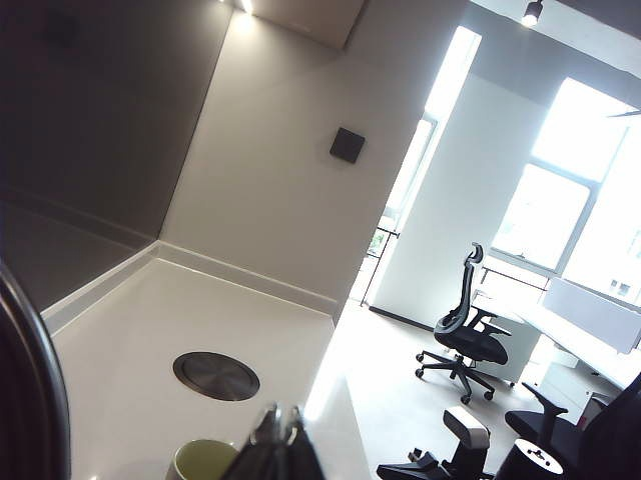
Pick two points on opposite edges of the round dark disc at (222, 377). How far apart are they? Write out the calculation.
True size ≈ 16.5 cm
Opposite edges: (174, 361), (257, 389)
Size in pixels = √((257 - 174)² + (389 - 361)²) = 88 px
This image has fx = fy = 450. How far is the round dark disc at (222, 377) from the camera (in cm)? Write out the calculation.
Distance = focal length · true size / size in pixels = 450 · 16.5 / 88 = 84.4 cm
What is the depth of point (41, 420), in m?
0.150
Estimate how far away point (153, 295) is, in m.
1.118
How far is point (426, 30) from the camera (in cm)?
128.2
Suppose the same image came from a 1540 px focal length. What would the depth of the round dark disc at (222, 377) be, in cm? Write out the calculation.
Distance = focal length · true size / size in pixels = 1540 · 16.5 / 88 = 288.8 cm
